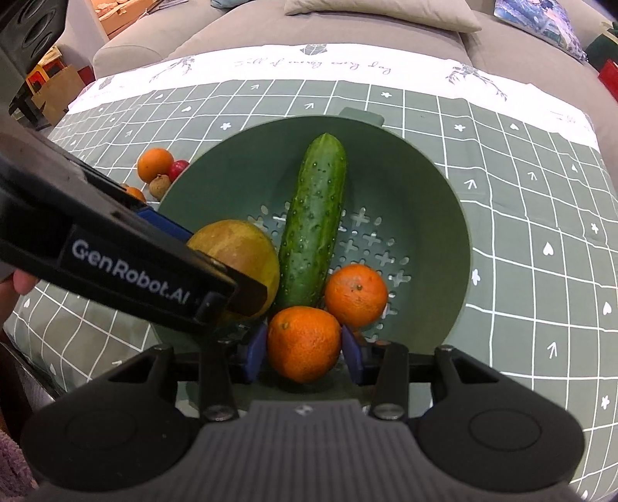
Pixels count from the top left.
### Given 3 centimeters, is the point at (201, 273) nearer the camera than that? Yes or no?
No.

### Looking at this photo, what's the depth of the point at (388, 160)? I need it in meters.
0.192 meters.

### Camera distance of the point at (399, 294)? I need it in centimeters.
20.6 centimeters.

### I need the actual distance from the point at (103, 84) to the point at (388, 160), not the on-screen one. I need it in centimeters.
79.7 centimeters.

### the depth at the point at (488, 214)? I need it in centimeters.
23.2 centimeters.

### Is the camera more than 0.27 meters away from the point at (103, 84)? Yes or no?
Yes.

